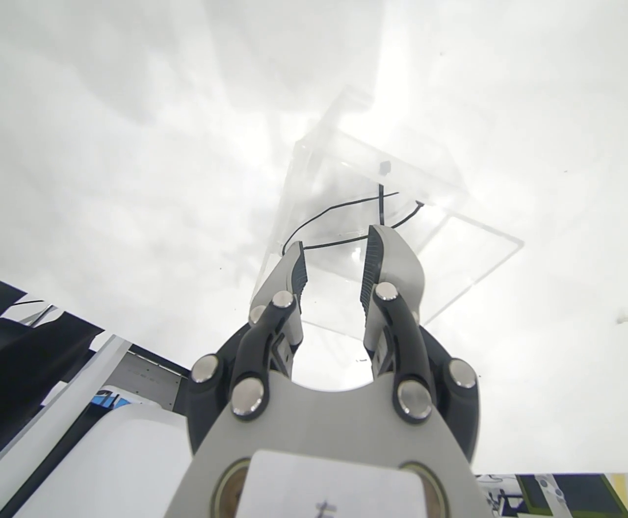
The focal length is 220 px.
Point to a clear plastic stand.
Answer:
(466,256)

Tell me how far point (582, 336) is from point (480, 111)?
0.684ft

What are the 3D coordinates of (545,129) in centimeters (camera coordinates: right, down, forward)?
(9.7, -5.1, 9.9)

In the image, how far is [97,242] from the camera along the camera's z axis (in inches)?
6.41

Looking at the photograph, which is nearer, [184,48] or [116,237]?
[184,48]

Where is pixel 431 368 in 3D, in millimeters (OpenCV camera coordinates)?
(33, 42, 72)

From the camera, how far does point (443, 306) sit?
17.2 cm

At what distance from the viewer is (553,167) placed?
0.353 ft

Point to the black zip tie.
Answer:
(355,202)

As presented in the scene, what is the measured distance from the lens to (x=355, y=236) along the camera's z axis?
141 millimetres

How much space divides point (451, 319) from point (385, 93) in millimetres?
172

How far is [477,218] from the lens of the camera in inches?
5.00

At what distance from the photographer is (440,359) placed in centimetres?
7.3

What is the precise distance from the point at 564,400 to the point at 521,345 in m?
0.13

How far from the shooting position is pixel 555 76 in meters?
0.09

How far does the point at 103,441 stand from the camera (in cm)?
25.7

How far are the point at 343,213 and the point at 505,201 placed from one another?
89 mm

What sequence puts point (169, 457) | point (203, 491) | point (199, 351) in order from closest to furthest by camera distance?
point (203, 491) < point (199, 351) < point (169, 457)

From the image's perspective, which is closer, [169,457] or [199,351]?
[199,351]

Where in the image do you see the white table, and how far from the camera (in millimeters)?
[122, 147], 120 millimeters
